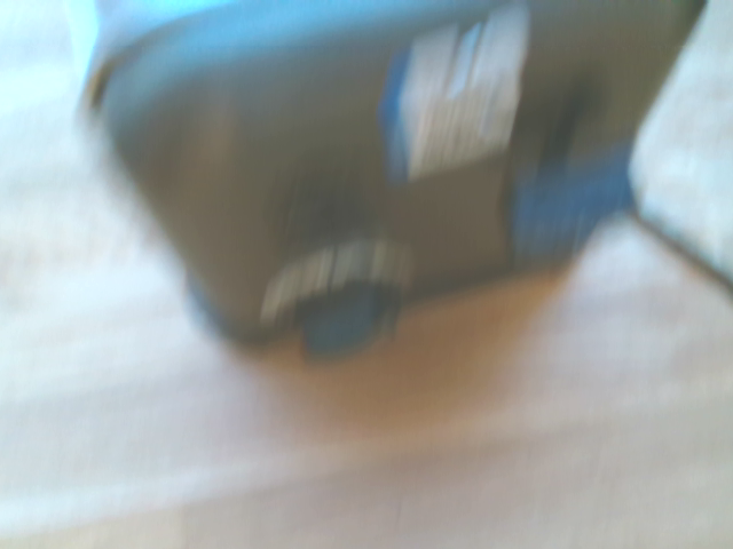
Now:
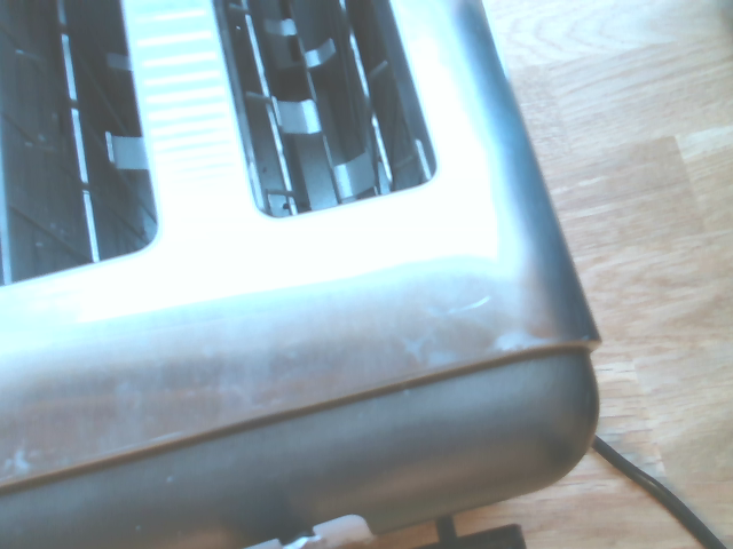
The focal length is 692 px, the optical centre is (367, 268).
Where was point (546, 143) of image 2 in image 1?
out of view
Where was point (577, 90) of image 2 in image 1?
out of view
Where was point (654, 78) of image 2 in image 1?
out of view
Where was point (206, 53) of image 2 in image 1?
out of view
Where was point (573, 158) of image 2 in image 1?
out of view
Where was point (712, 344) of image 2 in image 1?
out of view
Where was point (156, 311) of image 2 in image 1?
out of view
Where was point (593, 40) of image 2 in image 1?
out of view
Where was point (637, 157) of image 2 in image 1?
out of view
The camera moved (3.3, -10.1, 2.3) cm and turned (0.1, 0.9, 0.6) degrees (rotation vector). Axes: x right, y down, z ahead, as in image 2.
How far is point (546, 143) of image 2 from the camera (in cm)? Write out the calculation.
Same point in image 1: out of view, so can't triangulate
Depth by eye ≈ 34.0 cm
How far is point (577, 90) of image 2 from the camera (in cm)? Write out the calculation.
Same point in image 1: out of view, so can't triangulate
Depth by eye ≈ 34.7 cm
